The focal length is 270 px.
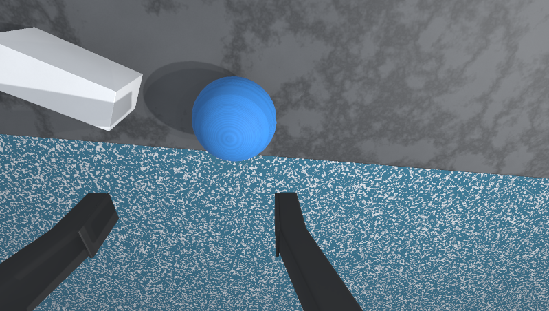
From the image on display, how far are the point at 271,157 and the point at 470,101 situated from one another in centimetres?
97.6

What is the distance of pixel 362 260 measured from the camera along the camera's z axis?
1578mm

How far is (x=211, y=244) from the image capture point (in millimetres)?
1489

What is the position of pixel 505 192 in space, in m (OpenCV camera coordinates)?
(1.135, 0.184, 1.327)

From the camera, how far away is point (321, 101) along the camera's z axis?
245 mm

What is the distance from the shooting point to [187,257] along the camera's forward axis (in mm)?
1543

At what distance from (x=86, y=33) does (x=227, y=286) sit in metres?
1.748

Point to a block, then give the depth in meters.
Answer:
(60,76), 0.184 meters

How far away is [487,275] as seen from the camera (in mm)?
1671

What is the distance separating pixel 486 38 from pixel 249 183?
43.95 inches

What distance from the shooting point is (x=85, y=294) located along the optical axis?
171.6 cm

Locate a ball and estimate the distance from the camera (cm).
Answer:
(233, 118), 18.4 cm

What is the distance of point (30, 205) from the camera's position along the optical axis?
1.324m

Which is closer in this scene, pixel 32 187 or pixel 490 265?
pixel 32 187

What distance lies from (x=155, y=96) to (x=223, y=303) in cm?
188.1

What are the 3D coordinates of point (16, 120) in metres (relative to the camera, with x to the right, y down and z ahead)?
(-0.239, -0.032, 0.250)

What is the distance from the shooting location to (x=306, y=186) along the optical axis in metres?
1.289

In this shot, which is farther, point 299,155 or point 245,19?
point 299,155

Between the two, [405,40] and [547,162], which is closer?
[405,40]
